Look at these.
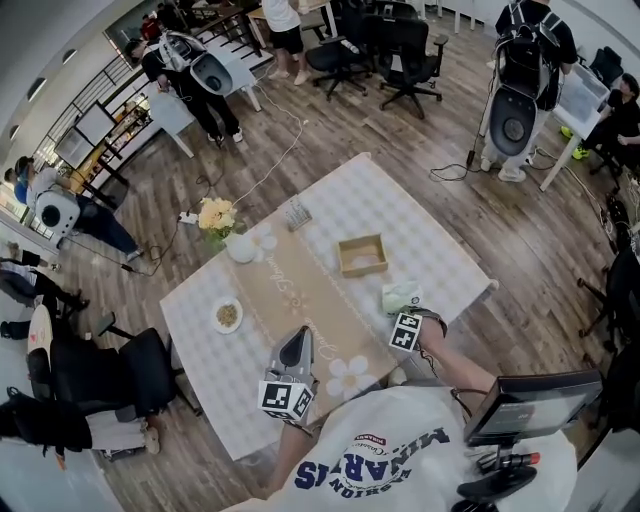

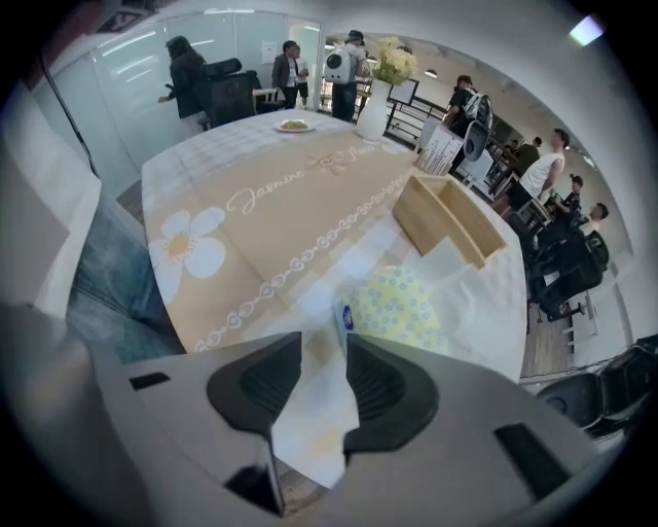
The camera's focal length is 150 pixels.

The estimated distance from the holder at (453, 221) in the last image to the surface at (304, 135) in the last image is 50.8 cm.
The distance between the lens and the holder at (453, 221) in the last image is 16.6 cm.
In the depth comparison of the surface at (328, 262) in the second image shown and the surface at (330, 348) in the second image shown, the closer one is the surface at (330, 348) in the second image shown.
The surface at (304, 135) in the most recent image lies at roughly 43.2 cm from the camera.
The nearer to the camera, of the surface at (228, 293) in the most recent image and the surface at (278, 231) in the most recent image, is the surface at (228, 293) in the most recent image.
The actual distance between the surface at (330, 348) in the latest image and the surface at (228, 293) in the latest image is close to 14.0 cm.
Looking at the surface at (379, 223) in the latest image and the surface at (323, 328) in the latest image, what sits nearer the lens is the surface at (323, 328) in the latest image.
